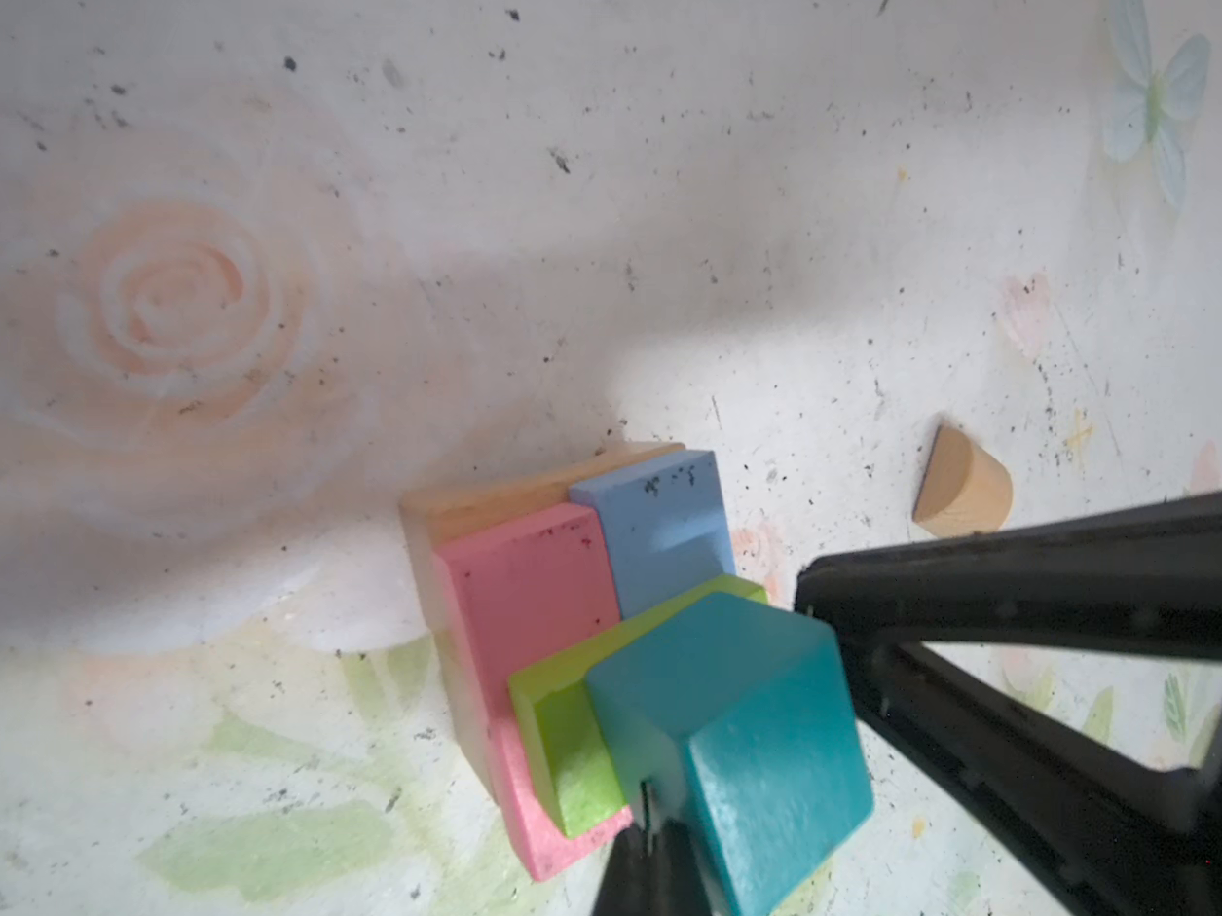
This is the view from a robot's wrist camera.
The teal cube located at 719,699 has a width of 0.031 m.
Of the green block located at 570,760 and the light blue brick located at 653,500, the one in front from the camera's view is the green block.
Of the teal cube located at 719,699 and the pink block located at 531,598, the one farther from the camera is the pink block.
